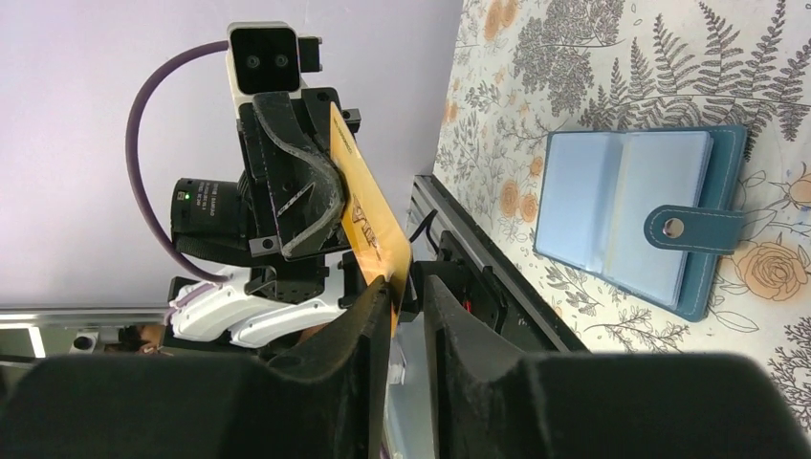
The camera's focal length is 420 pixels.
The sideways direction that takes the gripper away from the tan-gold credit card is right.
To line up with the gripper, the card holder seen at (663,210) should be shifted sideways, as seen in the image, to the left.
